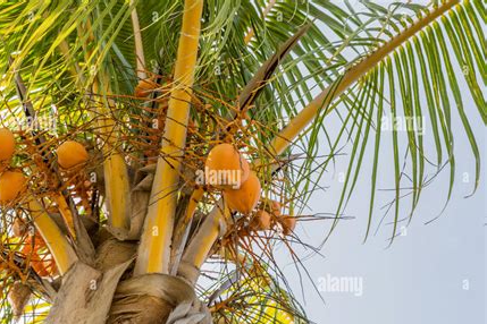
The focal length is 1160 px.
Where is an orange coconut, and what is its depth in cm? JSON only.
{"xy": [226, 167], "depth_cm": 472.1}
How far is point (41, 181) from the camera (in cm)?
527.4
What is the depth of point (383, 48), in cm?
559.3
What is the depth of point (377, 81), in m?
6.048
